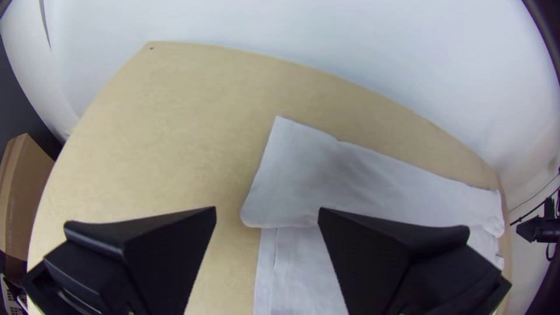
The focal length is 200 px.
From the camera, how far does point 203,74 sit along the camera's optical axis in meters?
0.24

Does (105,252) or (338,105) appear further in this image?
(338,105)

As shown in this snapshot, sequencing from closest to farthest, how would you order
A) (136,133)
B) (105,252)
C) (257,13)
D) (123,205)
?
(105,252) < (123,205) < (136,133) < (257,13)

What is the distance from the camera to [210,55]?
26.8 centimetres

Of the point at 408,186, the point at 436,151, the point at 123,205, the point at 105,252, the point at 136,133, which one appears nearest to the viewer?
the point at 105,252

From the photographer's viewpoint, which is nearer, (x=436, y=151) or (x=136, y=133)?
(x=136, y=133)

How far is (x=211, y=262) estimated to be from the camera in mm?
141

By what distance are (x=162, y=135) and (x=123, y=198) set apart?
0.08m

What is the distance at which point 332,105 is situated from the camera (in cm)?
26.0

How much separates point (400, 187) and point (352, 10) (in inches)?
10.17

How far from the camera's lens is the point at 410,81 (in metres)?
0.30

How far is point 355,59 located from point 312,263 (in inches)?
12.35

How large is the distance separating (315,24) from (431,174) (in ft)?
0.98

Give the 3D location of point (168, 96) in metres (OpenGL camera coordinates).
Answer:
(-0.119, 0.076, -0.214)

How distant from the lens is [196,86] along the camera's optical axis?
230mm

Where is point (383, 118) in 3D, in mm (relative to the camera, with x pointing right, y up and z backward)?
(184, 66, -277)

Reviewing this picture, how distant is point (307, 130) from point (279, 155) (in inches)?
2.01

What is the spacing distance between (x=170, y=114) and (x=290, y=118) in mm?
138

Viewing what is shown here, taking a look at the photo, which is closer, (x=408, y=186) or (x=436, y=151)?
(x=408, y=186)

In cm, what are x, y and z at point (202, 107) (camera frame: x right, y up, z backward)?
(-7.4, 6.0, -21.5)

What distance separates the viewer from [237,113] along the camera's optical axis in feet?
0.72

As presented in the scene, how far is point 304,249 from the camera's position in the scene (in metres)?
0.16

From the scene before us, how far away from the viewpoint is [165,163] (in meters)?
0.17
